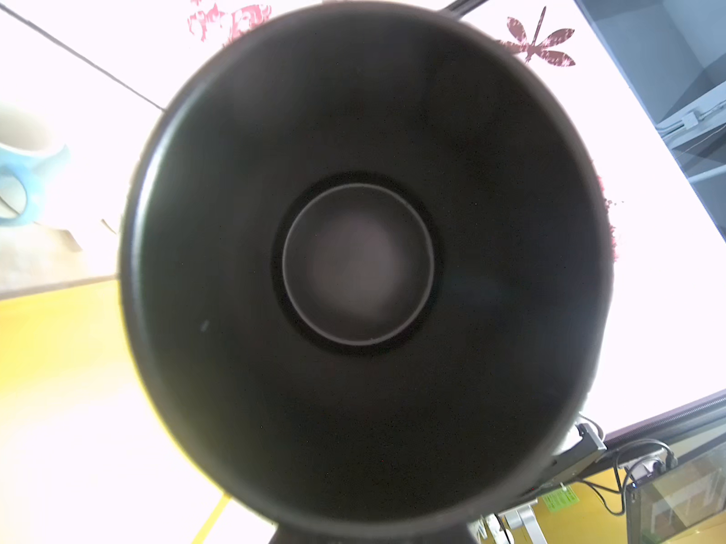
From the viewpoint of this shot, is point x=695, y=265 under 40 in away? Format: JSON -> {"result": true}
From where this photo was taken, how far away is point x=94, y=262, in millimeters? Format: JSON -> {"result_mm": 346}
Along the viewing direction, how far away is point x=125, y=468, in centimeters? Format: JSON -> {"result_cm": 29.2}
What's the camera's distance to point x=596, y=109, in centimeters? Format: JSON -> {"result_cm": 70.8}
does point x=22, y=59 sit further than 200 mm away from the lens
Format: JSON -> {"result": true}
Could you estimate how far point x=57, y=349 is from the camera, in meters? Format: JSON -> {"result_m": 0.279}
